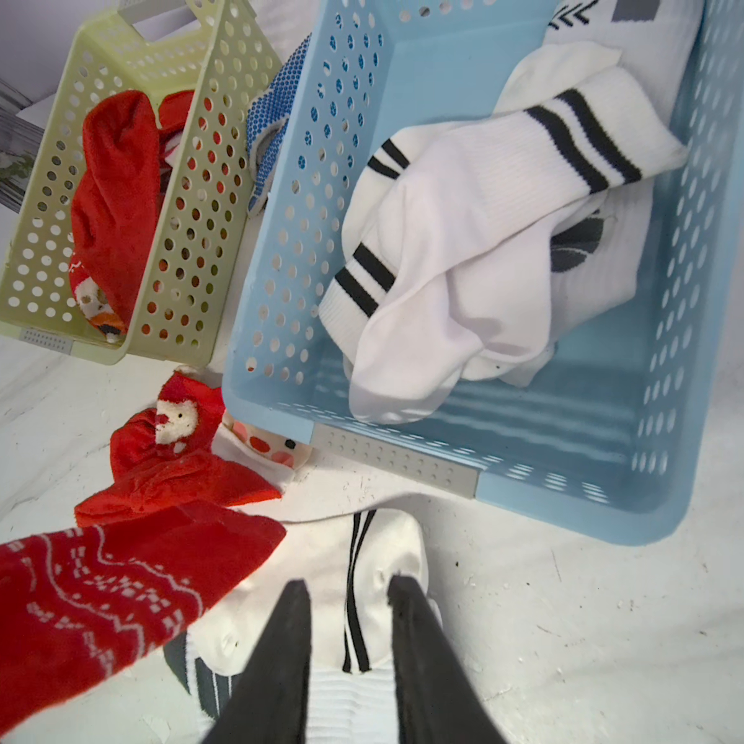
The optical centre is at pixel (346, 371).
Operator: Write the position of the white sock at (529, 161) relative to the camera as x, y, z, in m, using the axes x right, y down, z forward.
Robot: (0.094, -0.097, 0.214)
